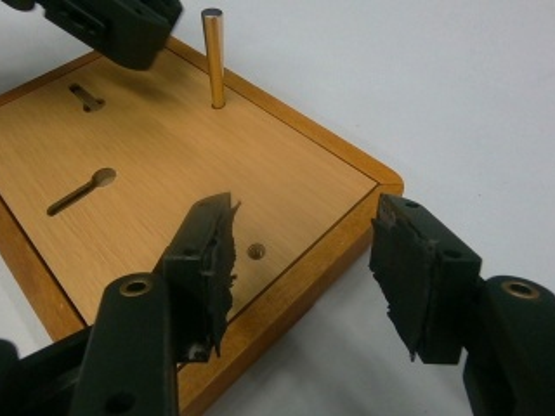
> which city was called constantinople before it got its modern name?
Istanbul, in Turkey, was formerly known as Constantinople.
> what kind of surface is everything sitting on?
It's resting on a plain, pale whitish-grey surface.
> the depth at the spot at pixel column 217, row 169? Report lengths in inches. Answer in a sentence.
The spot at pixel column 217, row 169 lies at roughly 5.7 inches from the camera.
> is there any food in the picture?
no, none in view
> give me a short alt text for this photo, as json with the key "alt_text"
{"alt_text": "Black robot gripper fingers with worn pads over a wooden board with a metallic peg standing in it"}
